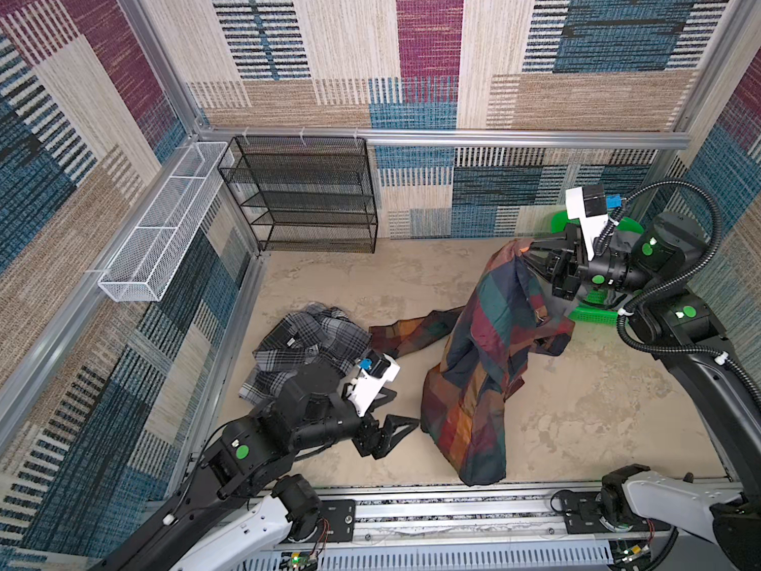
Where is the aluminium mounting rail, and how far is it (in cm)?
(582, 521), 74.2 cm
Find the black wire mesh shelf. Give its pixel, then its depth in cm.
(295, 194), 113.1 cm
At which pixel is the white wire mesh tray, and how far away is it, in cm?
(145, 267), 71.7 cm
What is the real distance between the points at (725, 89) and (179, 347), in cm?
135.3
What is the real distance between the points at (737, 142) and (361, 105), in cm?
83.1
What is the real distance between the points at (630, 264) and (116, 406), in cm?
90.0
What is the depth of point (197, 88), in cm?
88.1
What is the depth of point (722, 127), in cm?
85.5
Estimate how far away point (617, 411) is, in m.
0.888
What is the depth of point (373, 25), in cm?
78.6
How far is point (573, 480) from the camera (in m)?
0.815
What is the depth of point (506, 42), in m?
0.819
